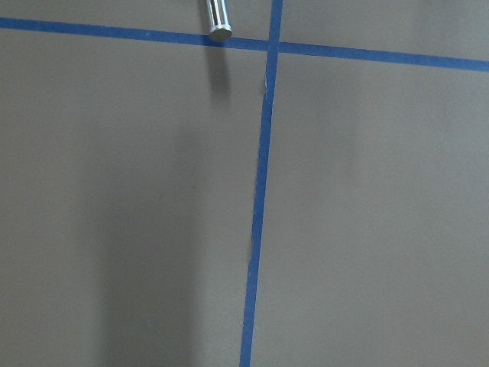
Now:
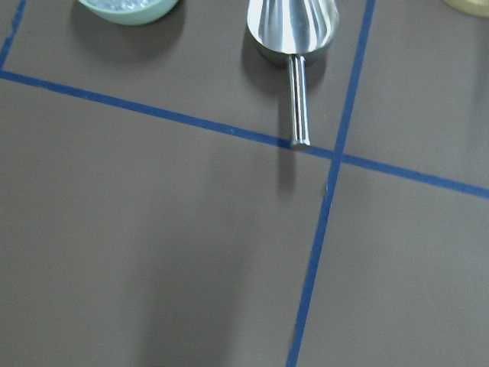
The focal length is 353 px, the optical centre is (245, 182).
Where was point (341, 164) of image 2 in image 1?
[279, 54]
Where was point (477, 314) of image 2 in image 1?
[442, 194]
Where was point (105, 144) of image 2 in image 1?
[3, 75]
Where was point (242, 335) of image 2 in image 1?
[197, 257]
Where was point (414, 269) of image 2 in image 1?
[371, 158]
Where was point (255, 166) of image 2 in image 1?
[181, 72]
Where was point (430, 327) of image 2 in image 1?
[394, 215]
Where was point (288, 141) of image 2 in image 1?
[214, 36]
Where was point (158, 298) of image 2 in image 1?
[100, 235]
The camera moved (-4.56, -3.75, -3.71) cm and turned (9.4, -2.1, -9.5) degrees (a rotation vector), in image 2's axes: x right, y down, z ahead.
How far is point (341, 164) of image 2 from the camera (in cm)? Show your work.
Same point in image 1: (279, 54)
Lens distortion: small
With the camera's turn undone = (279, 54) rotated by (-9.4, 2.1, 9.5) degrees = (306, 124)
Disparity in y = 124 − 164 = -40 px
Pixels from centre = 124 − 182 = -58 px
Depth = (focal length × move down − pixels from centre × move ahead) ÷ disparity = (353 × (-3.75) − (-58) × (-3.71)) ÷ (-40) = (-1323.75 − 215.18) ÷ (-40) = -1538.93 ÷ (-40) = 38.5 cm
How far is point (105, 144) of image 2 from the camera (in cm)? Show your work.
Same point in image 1: (3, 75)
Lens distortion: small
With the camera's turn undone = (3, 75) rotated by (-9.4, 2.1, 9.5) degrees = (46, 103)
Disparity in x = 46 − 105 = -59 px
Pixels from centre = 46 − 245 = -199 px
Depth = (focal length × move right − pixels from centre × move ahead) ÷ disparity = (353 × (-4.56) − (-199) × (-3.71)) ÷ (-59) = (-1609.68 − 738.29) ÷ (-59) = -2347.97 ÷ (-59) = 39.8 cm
